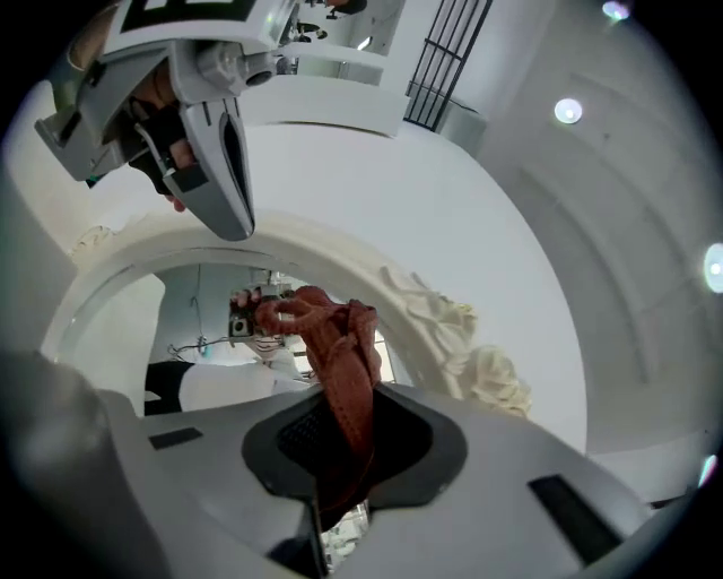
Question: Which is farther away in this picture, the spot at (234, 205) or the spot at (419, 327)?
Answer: the spot at (419, 327)

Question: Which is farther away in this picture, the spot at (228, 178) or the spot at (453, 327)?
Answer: the spot at (453, 327)

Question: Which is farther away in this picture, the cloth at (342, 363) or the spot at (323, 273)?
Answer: the spot at (323, 273)

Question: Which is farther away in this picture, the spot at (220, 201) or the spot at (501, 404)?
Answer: the spot at (501, 404)

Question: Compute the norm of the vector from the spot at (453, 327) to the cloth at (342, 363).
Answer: 10.6cm

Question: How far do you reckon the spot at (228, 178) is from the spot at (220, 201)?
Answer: 1.6cm

